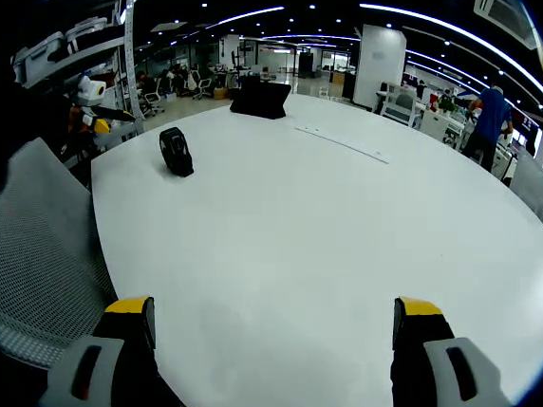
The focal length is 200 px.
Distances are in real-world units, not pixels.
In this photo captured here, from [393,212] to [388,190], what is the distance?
0.07m

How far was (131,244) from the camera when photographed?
0.792 ft

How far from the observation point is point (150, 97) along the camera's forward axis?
3.50 meters

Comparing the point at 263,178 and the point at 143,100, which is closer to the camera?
the point at 263,178

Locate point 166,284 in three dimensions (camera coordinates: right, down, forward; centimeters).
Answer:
(-12.4, 9.5, 20.2)

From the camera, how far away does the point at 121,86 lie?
41.63 inches

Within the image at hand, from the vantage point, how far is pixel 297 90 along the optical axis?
15.717 ft

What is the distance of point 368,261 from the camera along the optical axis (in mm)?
233

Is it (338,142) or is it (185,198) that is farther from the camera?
(338,142)

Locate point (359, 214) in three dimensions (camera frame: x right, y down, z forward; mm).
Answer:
(140, 18, 299)

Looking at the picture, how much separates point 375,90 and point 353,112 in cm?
472.9

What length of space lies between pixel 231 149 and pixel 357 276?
38.7 cm

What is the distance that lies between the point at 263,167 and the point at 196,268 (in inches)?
9.66

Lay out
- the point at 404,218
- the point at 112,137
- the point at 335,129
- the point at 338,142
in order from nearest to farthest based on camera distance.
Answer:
the point at 404,218, the point at 338,142, the point at 335,129, the point at 112,137

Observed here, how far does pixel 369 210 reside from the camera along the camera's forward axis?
309mm

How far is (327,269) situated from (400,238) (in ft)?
0.45

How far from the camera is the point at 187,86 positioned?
444.4 centimetres

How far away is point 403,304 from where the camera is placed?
0.09m

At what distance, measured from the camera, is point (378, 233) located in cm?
26.9

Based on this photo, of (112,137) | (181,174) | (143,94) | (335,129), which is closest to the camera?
(181,174)

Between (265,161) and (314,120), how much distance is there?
1.178ft

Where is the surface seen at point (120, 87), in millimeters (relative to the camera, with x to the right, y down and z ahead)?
(-1186, -922, 1052)

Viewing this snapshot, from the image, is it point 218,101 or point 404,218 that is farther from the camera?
point 218,101
